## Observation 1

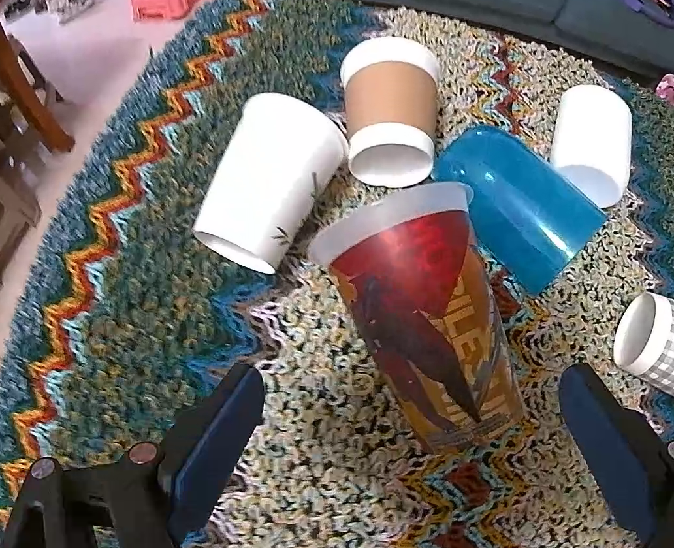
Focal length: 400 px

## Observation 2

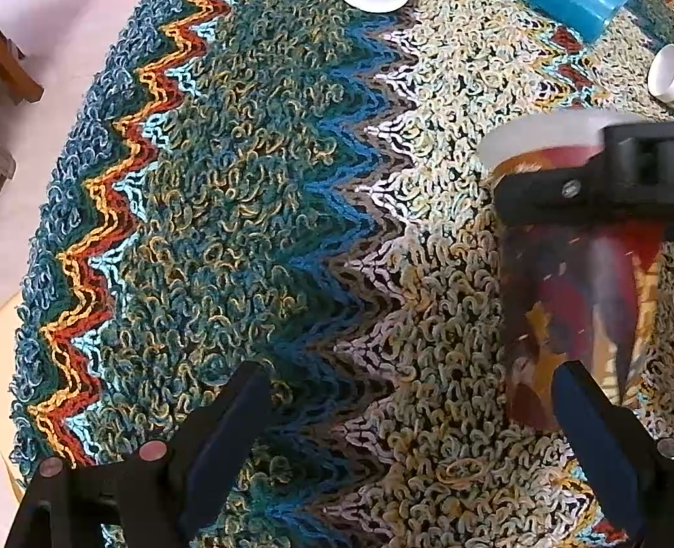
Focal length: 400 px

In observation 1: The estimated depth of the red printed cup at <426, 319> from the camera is 0.160 m.
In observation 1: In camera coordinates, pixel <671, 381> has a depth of 0.168 m.
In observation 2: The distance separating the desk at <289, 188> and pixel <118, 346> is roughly 0.111 m.
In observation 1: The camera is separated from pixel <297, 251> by 0.246 m.
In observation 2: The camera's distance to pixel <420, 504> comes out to 0.154 m.
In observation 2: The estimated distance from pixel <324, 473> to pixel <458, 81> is 0.226 m.
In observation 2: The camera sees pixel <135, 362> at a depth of 0.164 m.
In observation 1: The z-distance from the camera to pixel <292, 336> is 0.226 m.
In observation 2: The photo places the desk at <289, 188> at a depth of 0.187 m.
